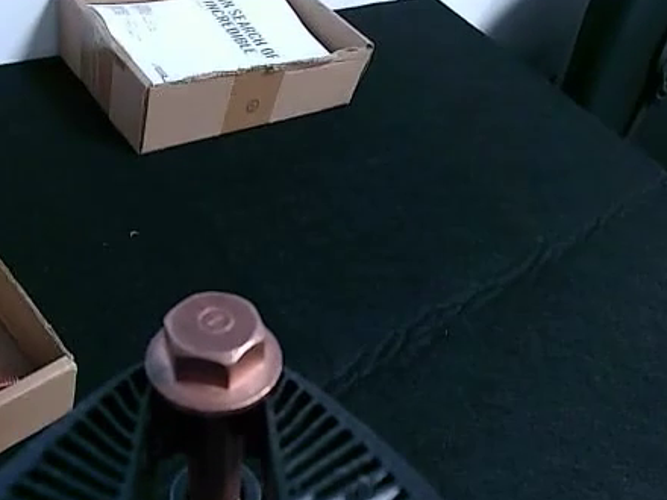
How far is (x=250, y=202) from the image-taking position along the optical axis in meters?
0.418

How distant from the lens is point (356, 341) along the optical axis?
0.365 meters

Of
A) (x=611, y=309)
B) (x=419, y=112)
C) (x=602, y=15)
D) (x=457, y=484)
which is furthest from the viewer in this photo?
(x=602, y=15)

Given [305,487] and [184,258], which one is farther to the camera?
[184,258]

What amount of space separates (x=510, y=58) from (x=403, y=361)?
1.321ft

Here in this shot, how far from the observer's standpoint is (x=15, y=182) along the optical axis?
1.225ft

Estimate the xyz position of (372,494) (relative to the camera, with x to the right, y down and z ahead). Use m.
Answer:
(0.005, 0.031, 0.087)

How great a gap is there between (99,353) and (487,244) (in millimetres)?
258

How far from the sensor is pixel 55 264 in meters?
0.343

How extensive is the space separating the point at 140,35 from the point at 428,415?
11.48 inches

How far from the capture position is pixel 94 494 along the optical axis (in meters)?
0.088

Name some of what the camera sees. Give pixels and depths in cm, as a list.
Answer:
- copper hex-flange bolt [214, 340]: 10.4 cm

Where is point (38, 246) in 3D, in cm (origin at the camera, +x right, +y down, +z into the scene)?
(-15.3, -0.2, 34.8)

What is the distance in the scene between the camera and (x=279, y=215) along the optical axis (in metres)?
0.417

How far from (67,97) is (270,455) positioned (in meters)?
0.398

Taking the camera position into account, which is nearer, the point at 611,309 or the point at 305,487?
the point at 305,487

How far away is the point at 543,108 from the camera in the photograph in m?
0.612

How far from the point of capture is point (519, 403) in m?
0.368
